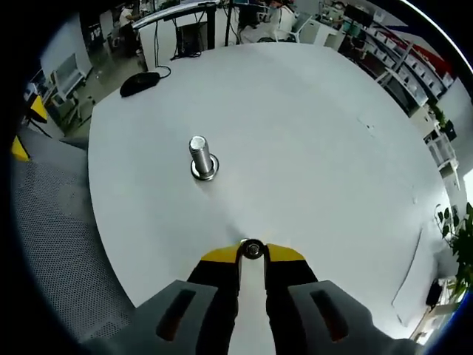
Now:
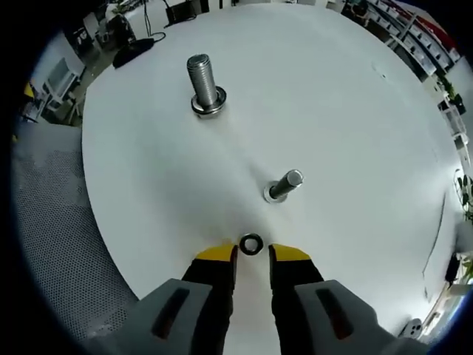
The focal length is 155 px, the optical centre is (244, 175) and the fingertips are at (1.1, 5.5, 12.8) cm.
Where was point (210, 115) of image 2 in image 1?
[206, 180]
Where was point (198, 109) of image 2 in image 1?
[196, 175]
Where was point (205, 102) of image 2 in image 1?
[202, 170]
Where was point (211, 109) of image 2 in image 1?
[206, 176]
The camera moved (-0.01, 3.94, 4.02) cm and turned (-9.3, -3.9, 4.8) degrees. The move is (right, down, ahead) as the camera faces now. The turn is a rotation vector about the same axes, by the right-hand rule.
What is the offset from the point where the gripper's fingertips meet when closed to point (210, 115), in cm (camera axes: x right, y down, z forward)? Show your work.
Same point in image 1: (206, 180)
Lens distortion: too large to triangulate
Depth ≈ 14.3 cm
Right of the camera ≈ -3.4 cm
Down from the camera ≈ -6.0 cm
From the fingertips = (right, down, depth) − fingertips = (-3.4, -6.0, 14.3) − (1.1, 5.5, 12.8) = (-4.5, -11.5, 1.5) cm
Is that point where the fingertips would close? no
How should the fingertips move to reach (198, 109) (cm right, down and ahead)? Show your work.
Same point in image 1: (196, 175)
Lens distortion: too large to triangulate
Depth ≈ 13.9 cm
Right of the camera ≈ -4.5 cm
Down from the camera ≈ -6.5 cm
From the fingertips = (right, down, depth) − fingertips = (-4.5, -6.5, 13.9) − (1.1, 5.5, 12.8) = (-5.6, -12.0, 1.1) cm
Is that point where the fingertips would close? no
